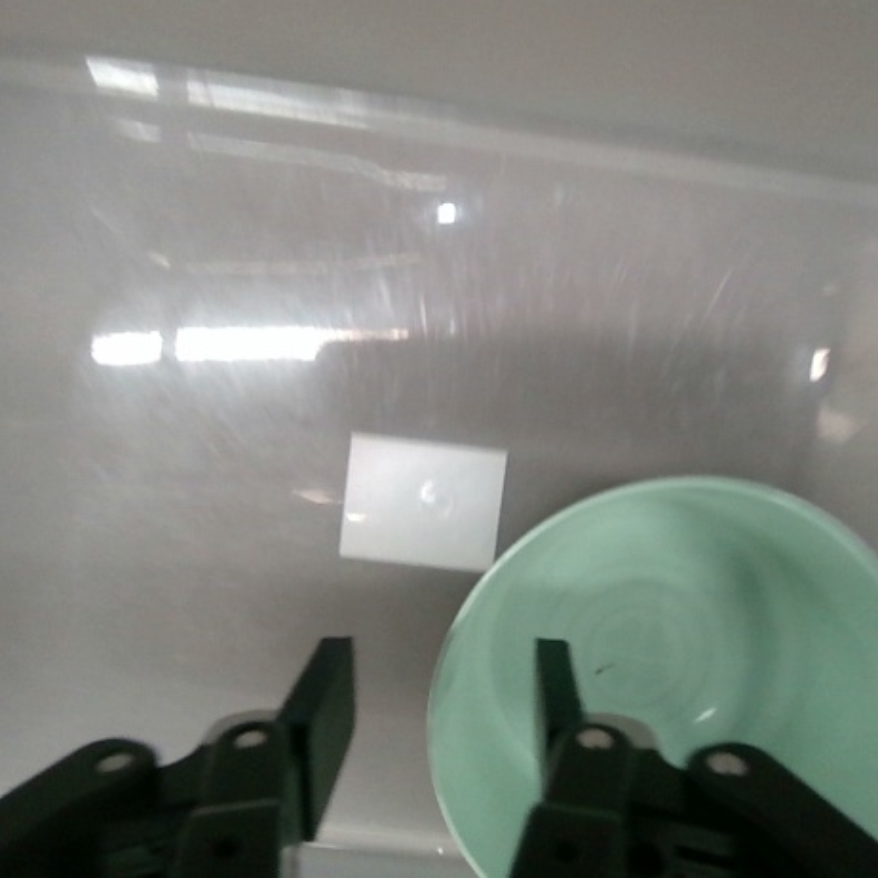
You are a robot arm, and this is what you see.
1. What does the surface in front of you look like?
It is a shiny, scuffed grey surface that reflects bright lights.
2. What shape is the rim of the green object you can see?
Round
3. Say the depth of the white label at column 424, row 502.
Around 0.214 meters
4. sideways move needed to align with the white label at column 424, row 502?
Left: 0.008 meters
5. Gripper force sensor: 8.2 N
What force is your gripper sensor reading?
8.2 N
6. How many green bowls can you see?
You can see one green bowl.
